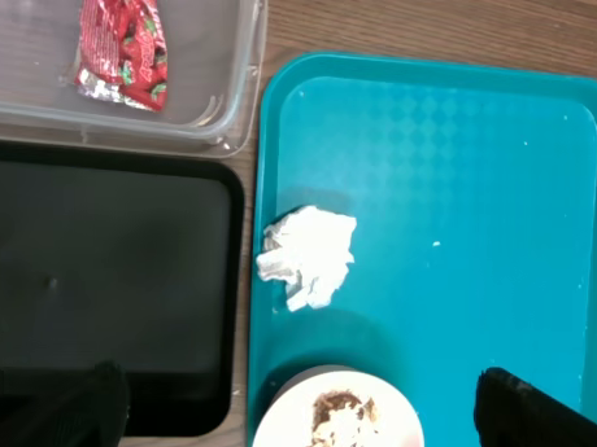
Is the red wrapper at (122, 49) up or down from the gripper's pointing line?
up
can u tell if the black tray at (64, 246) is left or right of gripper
left
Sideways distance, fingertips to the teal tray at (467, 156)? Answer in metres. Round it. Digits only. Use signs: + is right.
0.13
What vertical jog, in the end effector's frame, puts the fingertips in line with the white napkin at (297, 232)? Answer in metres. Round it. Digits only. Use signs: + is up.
-0.05
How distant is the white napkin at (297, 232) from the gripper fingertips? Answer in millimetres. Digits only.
193
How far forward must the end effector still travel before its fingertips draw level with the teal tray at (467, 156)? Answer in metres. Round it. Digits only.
0.26
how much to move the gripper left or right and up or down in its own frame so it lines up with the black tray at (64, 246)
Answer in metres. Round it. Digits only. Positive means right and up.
[-0.17, -0.07]
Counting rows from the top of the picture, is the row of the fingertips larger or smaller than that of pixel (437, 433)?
smaller
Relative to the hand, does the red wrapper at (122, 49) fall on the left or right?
left
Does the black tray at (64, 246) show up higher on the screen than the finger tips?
yes
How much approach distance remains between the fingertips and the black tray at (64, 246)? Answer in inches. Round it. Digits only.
8
